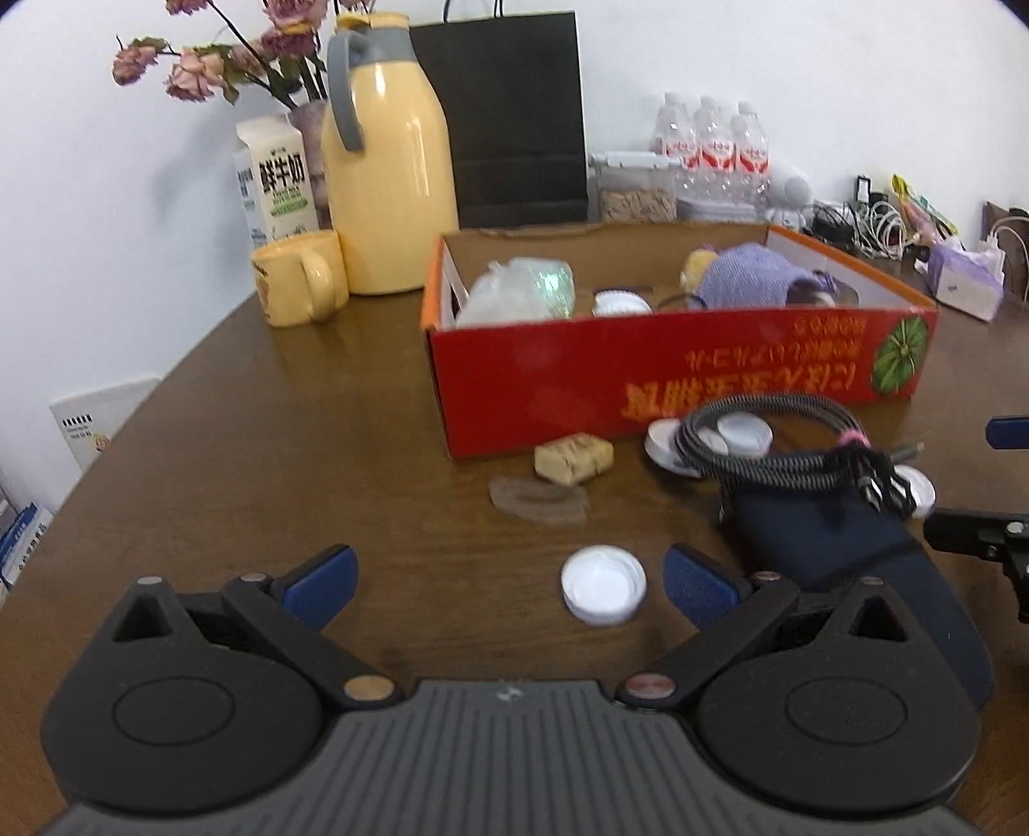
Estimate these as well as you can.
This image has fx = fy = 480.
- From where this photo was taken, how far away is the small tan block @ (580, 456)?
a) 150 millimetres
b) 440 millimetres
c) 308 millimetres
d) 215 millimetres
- d) 215 millimetres
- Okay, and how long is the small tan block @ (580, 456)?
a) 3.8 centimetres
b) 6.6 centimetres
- a) 3.8 centimetres
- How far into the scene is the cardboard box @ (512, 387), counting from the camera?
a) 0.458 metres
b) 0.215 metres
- b) 0.215 metres
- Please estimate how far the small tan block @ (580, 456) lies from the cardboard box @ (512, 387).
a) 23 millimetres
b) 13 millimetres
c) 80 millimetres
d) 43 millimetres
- d) 43 millimetres
